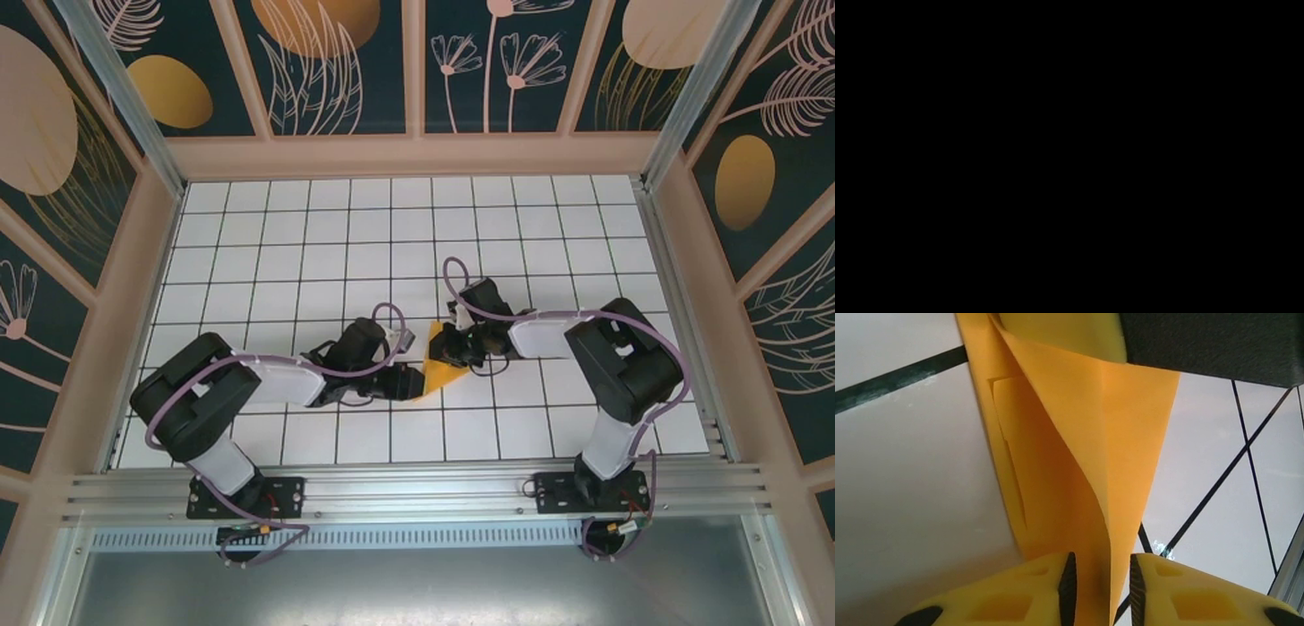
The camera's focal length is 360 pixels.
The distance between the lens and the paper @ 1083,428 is 10.4 cm.
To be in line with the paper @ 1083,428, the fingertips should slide 0.6 cm to the left.
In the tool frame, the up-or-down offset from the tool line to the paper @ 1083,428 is 2.9 cm up.
